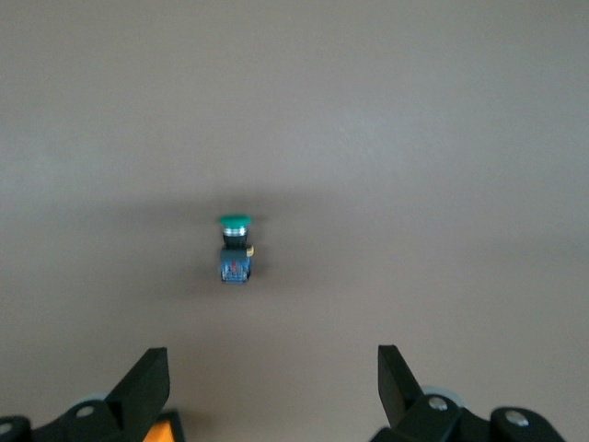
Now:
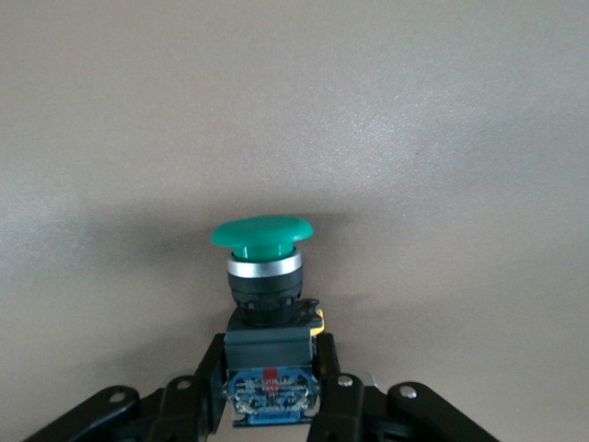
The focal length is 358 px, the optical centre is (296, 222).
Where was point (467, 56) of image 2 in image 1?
[315, 170]
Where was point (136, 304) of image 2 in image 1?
[190, 239]
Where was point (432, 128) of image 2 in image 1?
[300, 192]
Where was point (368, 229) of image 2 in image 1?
[275, 224]
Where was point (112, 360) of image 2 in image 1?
[178, 258]
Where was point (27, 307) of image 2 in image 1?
[150, 234]
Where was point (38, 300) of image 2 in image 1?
[155, 233]
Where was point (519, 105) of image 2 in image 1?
[331, 188]
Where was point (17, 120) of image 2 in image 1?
[158, 169]
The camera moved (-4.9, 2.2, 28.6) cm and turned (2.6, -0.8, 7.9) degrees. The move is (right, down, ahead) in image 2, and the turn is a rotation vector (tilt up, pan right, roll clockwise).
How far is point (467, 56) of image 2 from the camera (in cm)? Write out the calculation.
In image 1: (315, 170)
Lens distortion: small
Corrected for the turn = (315, 170) rotated by (-2.6, 0.8, -7.9) degrees = (314, 184)
Disparity in x = 314 - 467 = -153 px
Pixels from centre = 314 - 296 = 18 px
Depth = (focal length * move right - pixels from centre * move ahead) / disparity = (358 * (-4.9) - 18 * 28.6) / (-153) = (-1754.2 - 514.8) / (-153) = -2269 / (-153) = 14.8 cm
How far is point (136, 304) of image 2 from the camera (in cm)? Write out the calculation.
In image 1: (190, 239)
Lens distortion: small
Corrected for the turn = (190, 239) rotated by (-2.6, 0.8, -7.9) degrees = (199, 269)
Disparity in x = 199 - 136 = 63 px
Pixels from centre = 199 - 296 = -97 px
Depth = (focal length * move right - pixels from centre * move ahead) / disparity = (358 * (-4.9) - (-97) * 28.6) / 63 = (-1754.2 - (-2774.2)) / 63 = 1020 / 63 = 16.2 cm
